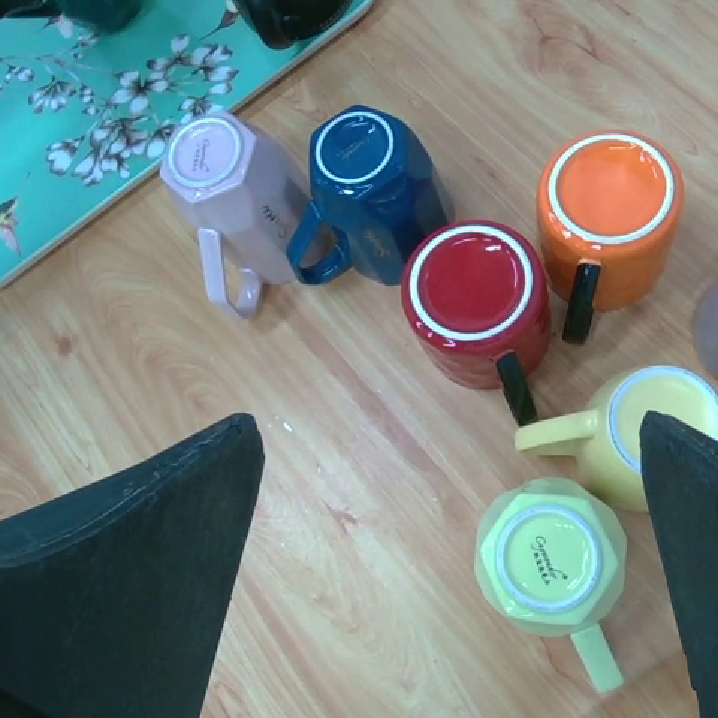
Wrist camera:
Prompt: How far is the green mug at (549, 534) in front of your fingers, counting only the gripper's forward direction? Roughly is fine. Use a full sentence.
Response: The forward offset of the green mug at (549, 534) from the gripper's fingertips along the approach axis is 5 cm.

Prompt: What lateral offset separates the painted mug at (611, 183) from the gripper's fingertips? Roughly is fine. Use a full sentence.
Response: Laterally, the painted mug at (611, 183) lies away from the gripper tips by 10 cm right.

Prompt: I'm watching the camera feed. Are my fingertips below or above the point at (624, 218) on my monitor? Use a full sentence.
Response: In the image, the fingertips are below the point at (624, 218).

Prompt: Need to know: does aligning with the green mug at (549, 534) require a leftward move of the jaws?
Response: No

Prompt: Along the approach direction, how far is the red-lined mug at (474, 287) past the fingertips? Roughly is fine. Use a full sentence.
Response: In the gripper's forward direction, the gap from the tips to the red-lined mug at (474, 287) measures 18 cm.

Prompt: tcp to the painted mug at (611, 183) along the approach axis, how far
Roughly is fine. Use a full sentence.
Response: The approach-axis offset between the TCP and the painted mug at (611, 183) is 23 cm.

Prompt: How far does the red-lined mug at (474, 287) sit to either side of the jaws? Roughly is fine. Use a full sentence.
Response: The off-center distance of the red-lined mug at (474, 287) from the gripper centerline is 2 cm right.

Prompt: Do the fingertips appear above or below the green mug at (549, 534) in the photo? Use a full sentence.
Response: The fingertips appear above the green mug at (549, 534) in the photo.

